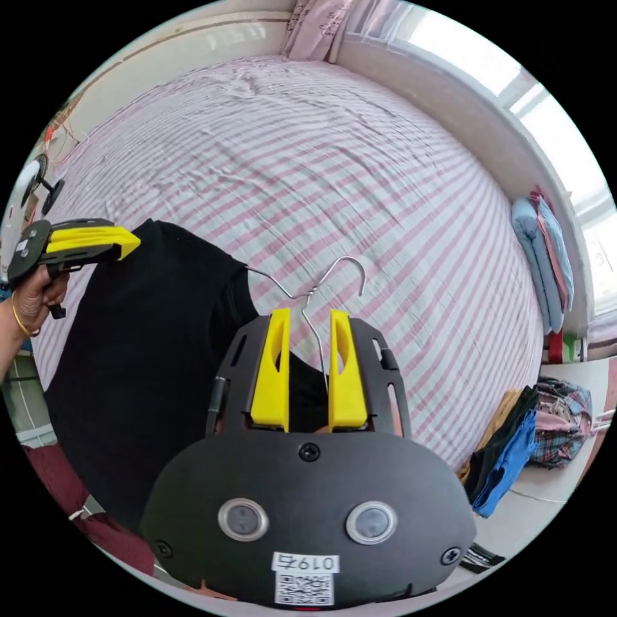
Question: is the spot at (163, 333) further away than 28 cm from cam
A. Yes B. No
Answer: B

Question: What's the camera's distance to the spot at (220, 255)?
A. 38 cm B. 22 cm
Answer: B

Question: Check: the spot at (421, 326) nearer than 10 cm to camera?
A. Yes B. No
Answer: B

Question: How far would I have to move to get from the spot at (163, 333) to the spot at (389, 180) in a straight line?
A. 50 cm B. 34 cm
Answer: A

